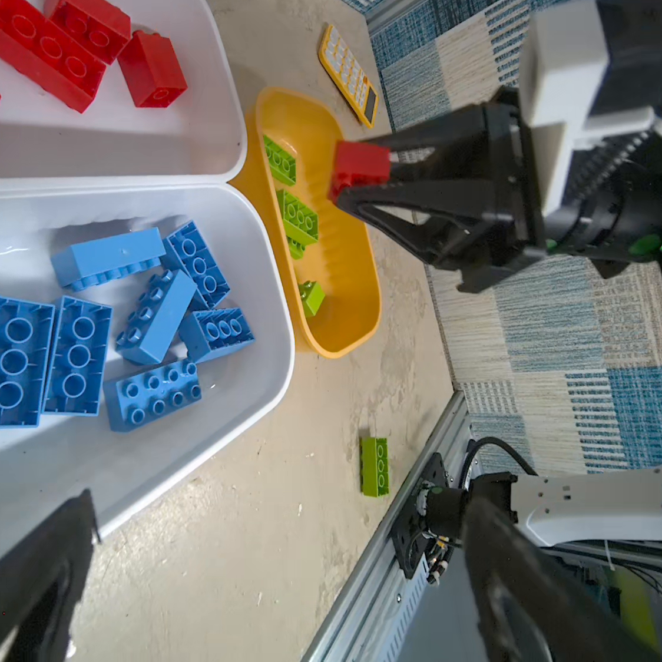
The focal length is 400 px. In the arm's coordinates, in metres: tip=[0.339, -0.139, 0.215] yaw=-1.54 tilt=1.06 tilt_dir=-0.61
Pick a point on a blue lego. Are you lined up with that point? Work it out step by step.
Blue lego: at (13, 324)
Going straight down, the gripper lands at: (15, 474)
Error right in the picture: about -0.019 m
Error up in the picture: about 0.074 m
Picture right, in the arm's axes = (cos(yaw), sin(yaw)) = (cos(-1.54), sin(-1.54)) = (0.031, -1.000)
Picture up, in the arm's axes = (-sin(yaw), cos(yaw)) = (1.000, 0.031)
Move = error right * picture right + error up * picture up = -0.019 * (0.031, -1.000) + 0.074 * (1.000, 0.031) = (0.073, 0.021) m
New position = tip + move = (0.339, -0.139) + (0.073, 0.021) = (0.412, -0.118) m
Length of the move = sqrt(0.073^2 + 0.021^2) = 0.076 m
Lined up (within 0.02 m)? 0.076 >= 0.02, so no
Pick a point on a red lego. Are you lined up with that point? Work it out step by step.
Red lego: at (21, 35)
Going straight down, the gripper lands at: (15, 474)
Error right in the picture: about -0.046 m
Error up in the picture: about 0.236 m
Picture right, in the arm's axes = (cos(yaw), sin(yaw)) = (cos(-1.54), sin(-1.54)) = (0.031, -1.000)
Picture up, in the arm's axes = (-sin(yaw), cos(yaw)) = (1.000, 0.031)
Move = error right * picture right + error up * picture up = -0.046 * (0.031, -1.000) + 0.236 * (1.000, 0.031) = (0.235, 0.053) m
New position = tip + move = (0.339, -0.139) + (0.235, 0.053) = (0.574, -0.086) m
Length of the move = sqrt(0.235^2 + 0.053^2) = 0.241 m
Lined up (within 0.02 m)? 0.241 >= 0.02, so no
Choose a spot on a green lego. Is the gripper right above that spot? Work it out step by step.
Green lego: at (374, 447)
Going straight down, the gripper lands at: (15, 474)
Error right in the picture: about 0.385 m
Error up in the picture: about 0.001 m
Picture right, in the arm's axes = (cos(yaw), sin(yaw)) = (cos(-1.54), sin(-1.54)) = (0.031, -1.000)
Picture up, in the arm's axes = (-sin(yaw), cos(yaw)) = (1.000, 0.031)
Move = error right * picture right + error up * picture up = 0.385 * (0.031, -1.000) + 0.001 * (1.000, 0.031) = (0.013, -0.385) m
New position = tip + move = (0.339, -0.139) + (0.013, -0.385) = (0.352, -0.524) m
Length of the move = sqrt(0.013^2 + (-0.385)^2) = 0.385 m
Lined up (within 0.02 m)? 0.385 >= 0.02, so no
